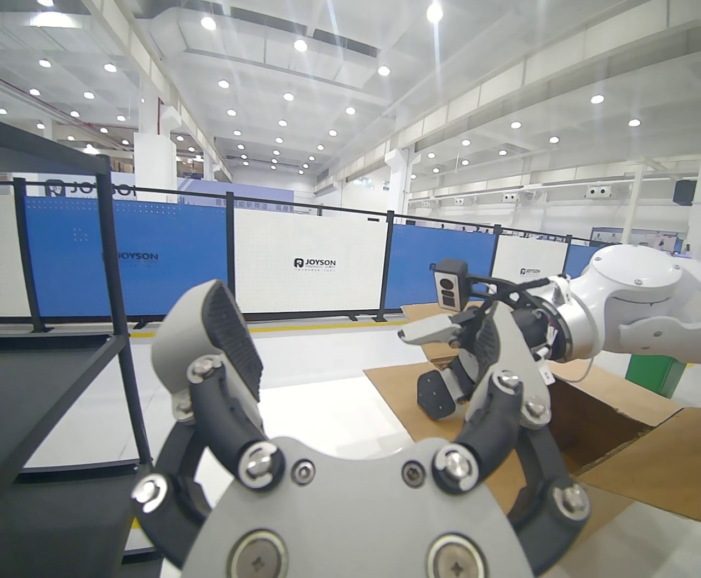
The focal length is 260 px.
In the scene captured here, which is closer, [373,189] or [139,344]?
[139,344]

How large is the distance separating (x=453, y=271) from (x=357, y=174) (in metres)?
8.079

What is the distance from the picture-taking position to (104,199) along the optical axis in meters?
0.452

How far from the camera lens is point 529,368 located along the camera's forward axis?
90 mm

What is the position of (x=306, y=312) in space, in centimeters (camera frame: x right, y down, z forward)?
(-49.6, 23.4, 256.9)

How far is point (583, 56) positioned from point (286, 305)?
5.986 meters

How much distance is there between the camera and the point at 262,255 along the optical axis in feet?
7.509

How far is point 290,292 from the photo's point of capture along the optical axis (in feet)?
8.065

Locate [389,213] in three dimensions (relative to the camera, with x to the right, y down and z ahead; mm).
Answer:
(309, -729, 2537)

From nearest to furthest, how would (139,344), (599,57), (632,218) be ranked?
1. (139,344)
2. (599,57)
3. (632,218)

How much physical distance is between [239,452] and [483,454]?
0.059m

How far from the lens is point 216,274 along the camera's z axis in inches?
86.64

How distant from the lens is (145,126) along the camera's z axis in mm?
4403

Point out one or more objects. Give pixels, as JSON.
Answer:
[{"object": "black metal rack", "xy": [55, 383]}]

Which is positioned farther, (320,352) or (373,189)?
(373,189)

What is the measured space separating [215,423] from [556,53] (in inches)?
264.50

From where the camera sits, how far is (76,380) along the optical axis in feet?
1.178

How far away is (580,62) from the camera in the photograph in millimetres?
3775
